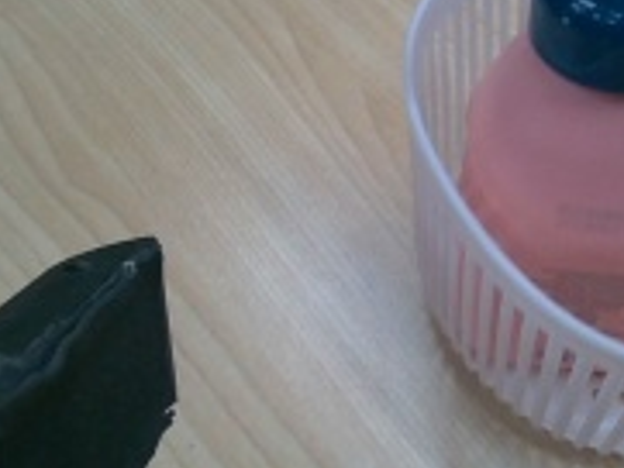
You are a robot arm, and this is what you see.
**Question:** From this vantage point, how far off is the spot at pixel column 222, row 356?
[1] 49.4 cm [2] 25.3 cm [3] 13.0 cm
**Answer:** [2] 25.3 cm

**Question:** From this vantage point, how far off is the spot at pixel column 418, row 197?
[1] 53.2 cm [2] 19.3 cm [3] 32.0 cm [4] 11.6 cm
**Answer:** [2] 19.3 cm

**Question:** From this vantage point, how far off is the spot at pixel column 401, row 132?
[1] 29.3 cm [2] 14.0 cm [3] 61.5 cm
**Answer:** [1] 29.3 cm

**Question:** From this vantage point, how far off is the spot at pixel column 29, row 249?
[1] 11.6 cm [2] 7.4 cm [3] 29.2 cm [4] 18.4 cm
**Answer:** [3] 29.2 cm

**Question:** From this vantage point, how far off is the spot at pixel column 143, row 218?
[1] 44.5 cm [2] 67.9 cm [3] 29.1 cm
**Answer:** [3] 29.1 cm

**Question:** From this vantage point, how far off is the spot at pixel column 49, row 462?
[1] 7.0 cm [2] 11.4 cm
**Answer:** [1] 7.0 cm

